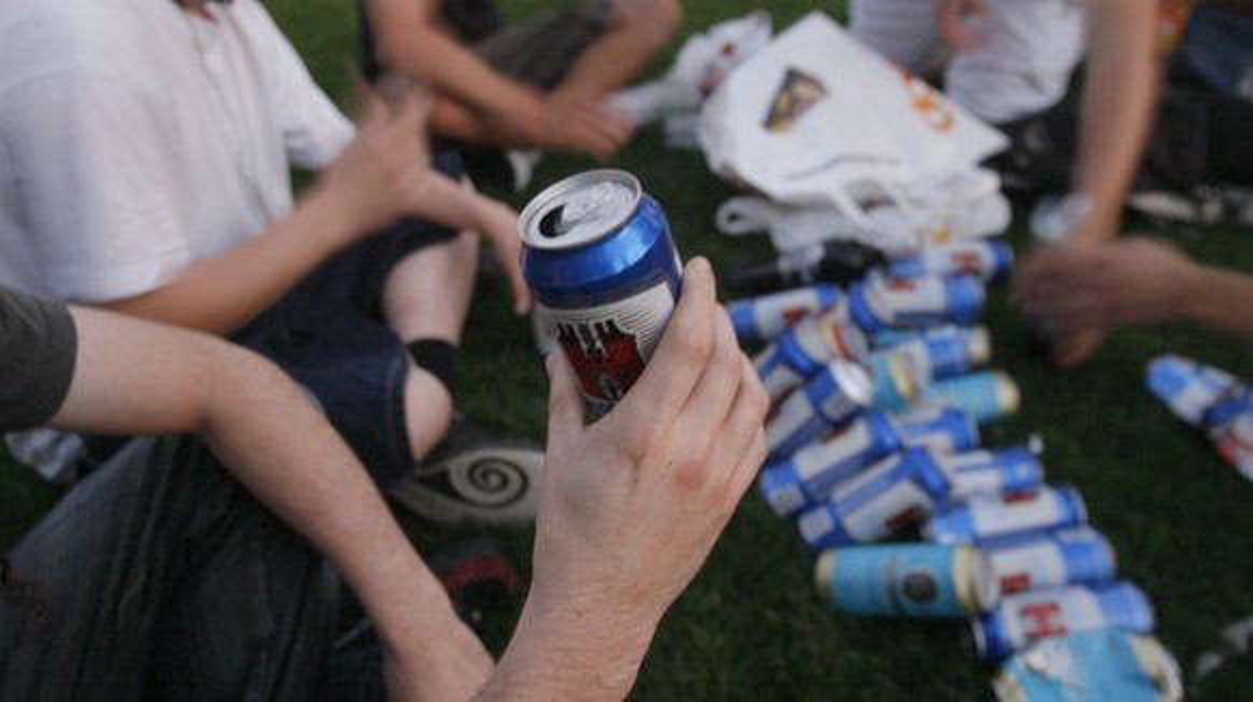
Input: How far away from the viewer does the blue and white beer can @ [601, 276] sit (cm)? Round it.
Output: 56cm
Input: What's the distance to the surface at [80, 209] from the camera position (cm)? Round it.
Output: 77cm
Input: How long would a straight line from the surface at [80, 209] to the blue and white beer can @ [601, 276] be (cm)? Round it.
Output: 39cm
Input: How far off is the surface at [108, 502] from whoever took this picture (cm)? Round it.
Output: 73cm
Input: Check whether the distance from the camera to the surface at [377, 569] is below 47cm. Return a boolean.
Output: false
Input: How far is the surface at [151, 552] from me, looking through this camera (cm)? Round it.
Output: 72cm
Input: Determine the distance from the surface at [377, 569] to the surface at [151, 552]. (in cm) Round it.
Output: 13cm
